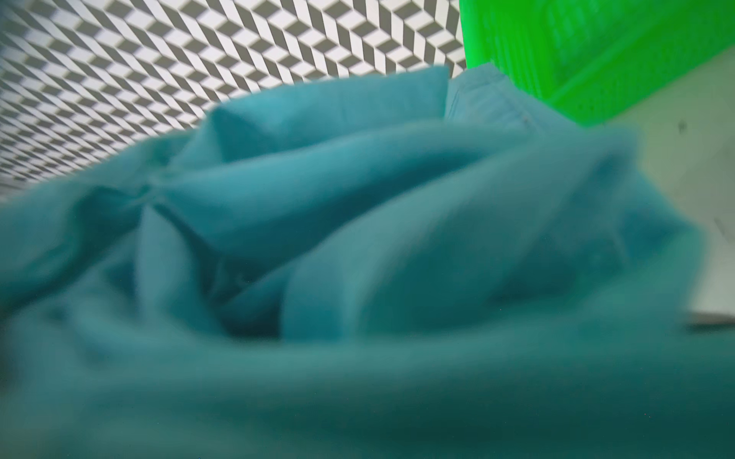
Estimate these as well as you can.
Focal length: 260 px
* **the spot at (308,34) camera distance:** 35 centimeters.
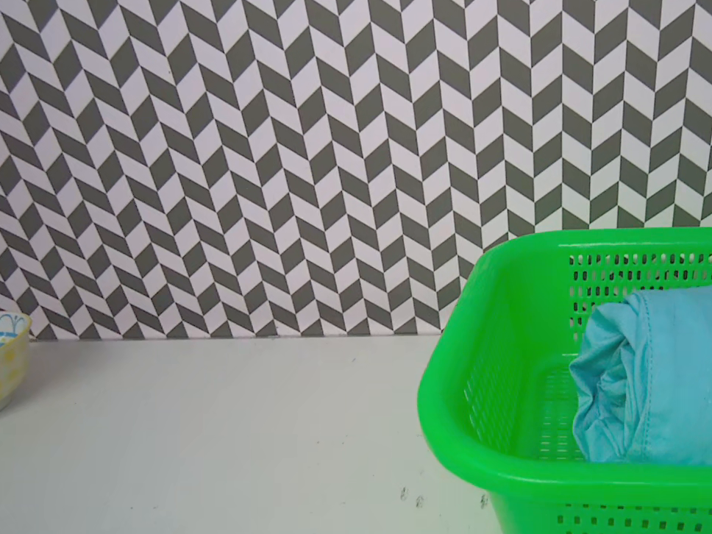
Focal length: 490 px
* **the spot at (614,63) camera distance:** 36 centimeters.
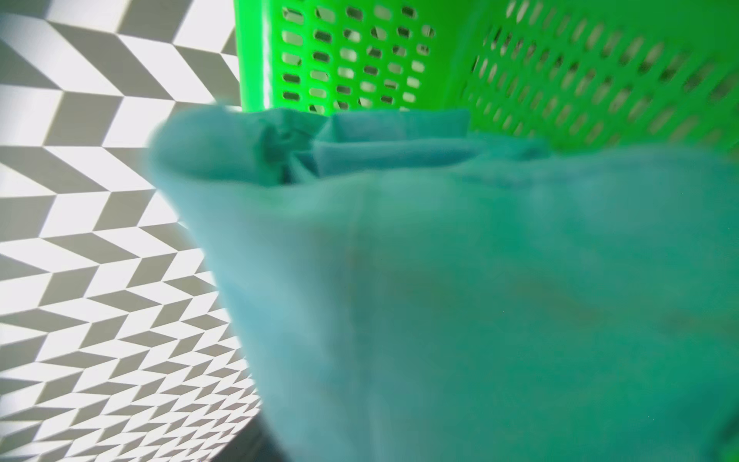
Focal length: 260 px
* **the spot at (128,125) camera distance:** 13 centimeters.
